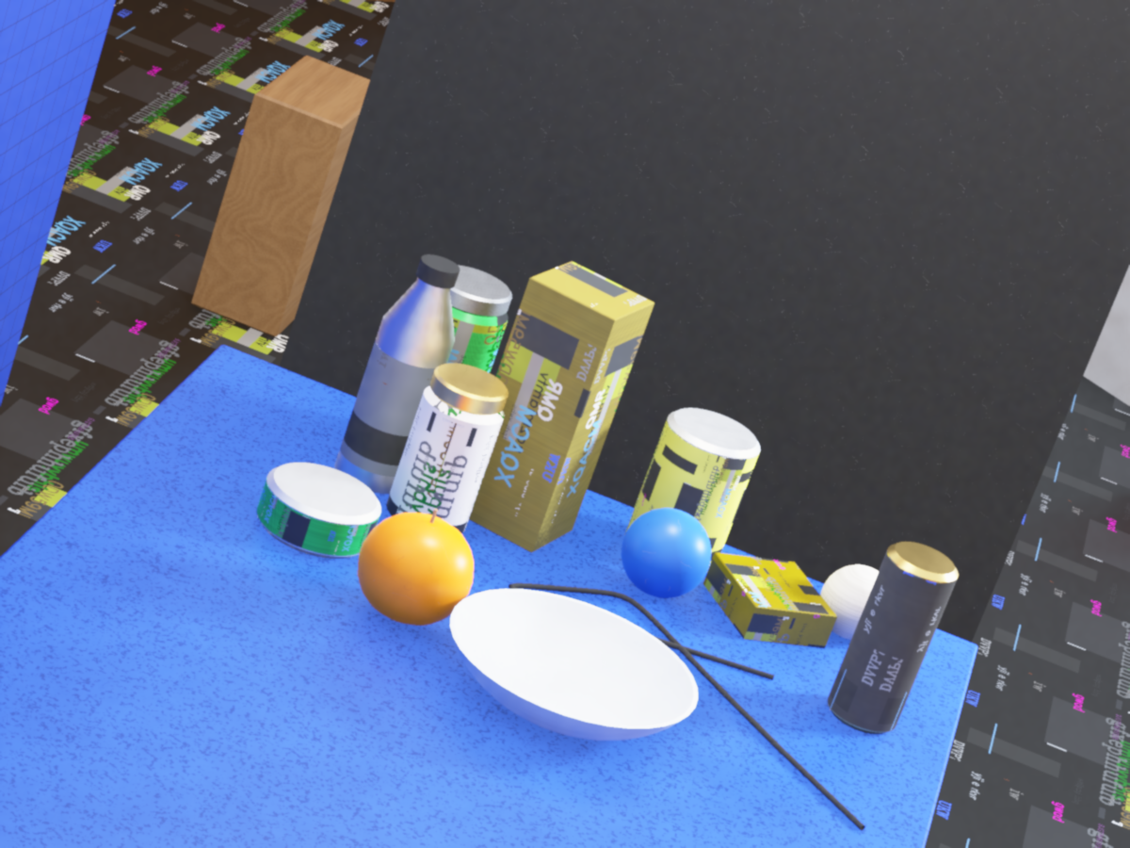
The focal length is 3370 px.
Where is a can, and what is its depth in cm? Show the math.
Location: (892, 637)
Edge pixels: (855, 729), (929, 547)
Span in the image = sqrt((929 - 855)^2 + (729 - 547)^2) = 196 px
Real span ≈ 14.1 cm
Depth = focal length * real span / span in the image = 3370 * 14.1 / 196 = 242.4 cm
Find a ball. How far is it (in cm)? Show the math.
Location: (666, 553)
Edge pixels: (621, 553), (710, 553)
Span in the image = 710 - 621 = 89 px
Real span ≈ 6.5 cm
Depth = focal length * real span / span in the image = 3370 * 6.5 / 89 = 246.1 cm
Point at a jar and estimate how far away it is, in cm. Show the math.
Location: (449, 445)
Edge pixels: (409, 433), (488, 460)
Span in the image = sqrt((488 - 409)^2 + (460 - 433)^2) = 83 px
Real span ≈ 6.0 cm
Depth = focal length * real span / span in the image = 3370 * 6.0 / 83 = 243.6 cm
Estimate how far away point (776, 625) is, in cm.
249.2
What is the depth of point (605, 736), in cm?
222.8
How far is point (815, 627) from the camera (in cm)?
250.6
